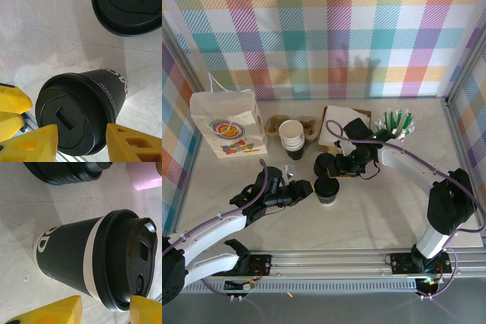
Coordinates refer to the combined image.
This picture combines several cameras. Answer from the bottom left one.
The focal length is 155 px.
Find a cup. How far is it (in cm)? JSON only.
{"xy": [99, 261], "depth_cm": 10.4}
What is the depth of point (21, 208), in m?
0.169
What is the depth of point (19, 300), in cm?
17.0
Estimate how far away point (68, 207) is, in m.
0.220
